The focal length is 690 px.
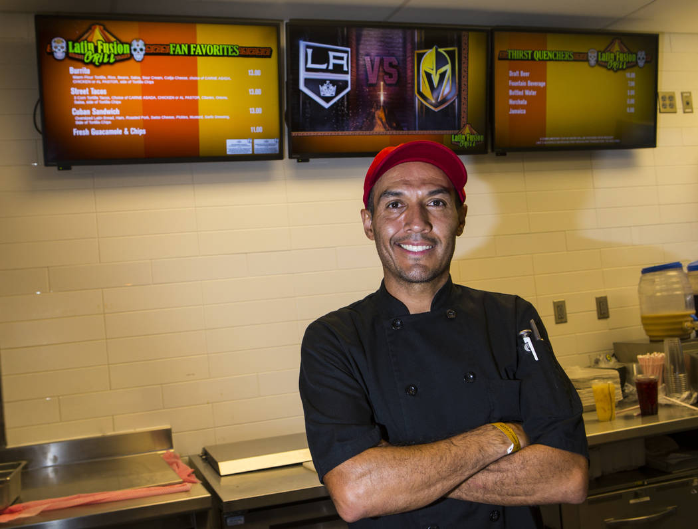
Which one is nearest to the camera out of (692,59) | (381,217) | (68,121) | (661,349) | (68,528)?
(381,217)

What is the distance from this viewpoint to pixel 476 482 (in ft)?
4.82

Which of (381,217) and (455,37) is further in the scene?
(455,37)

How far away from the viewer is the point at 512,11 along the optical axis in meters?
3.26

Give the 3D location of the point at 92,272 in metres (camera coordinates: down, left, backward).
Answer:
(0.03, 1.06, -2.87)

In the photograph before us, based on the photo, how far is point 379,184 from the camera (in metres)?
1.74

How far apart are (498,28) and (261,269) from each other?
156 cm

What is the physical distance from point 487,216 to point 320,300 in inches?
36.9

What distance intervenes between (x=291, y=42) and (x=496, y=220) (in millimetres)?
1308

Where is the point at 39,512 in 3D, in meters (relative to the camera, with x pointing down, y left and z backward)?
(0.80, 1.00, -2.24)

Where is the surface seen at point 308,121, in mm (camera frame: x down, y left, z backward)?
(-619, 177, -3010)

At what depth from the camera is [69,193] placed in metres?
2.86

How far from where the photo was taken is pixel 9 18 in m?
2.82

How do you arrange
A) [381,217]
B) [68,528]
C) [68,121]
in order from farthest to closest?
[68,121], [68,528], [381,217]

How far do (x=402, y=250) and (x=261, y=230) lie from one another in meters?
1.51

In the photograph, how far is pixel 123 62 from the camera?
2.75m

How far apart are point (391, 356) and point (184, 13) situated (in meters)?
2.03

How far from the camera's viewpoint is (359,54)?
3.03 metres

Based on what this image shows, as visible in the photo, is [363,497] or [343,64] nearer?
[363,497]

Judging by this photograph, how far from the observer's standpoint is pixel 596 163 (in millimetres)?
3609

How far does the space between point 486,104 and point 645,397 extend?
58.5 inches

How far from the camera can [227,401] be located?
3.00m

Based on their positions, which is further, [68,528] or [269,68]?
[269,68]
